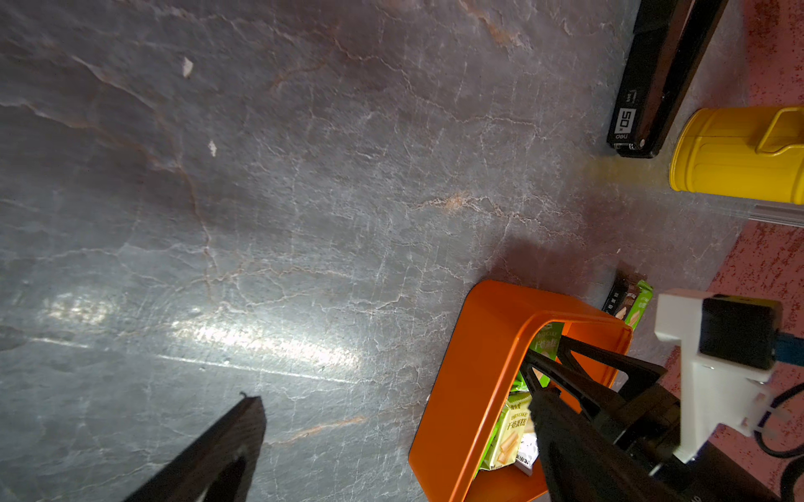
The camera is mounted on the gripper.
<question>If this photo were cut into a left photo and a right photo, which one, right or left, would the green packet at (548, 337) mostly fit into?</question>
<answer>right</answer>
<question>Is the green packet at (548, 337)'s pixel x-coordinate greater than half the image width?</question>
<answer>yes</answer>
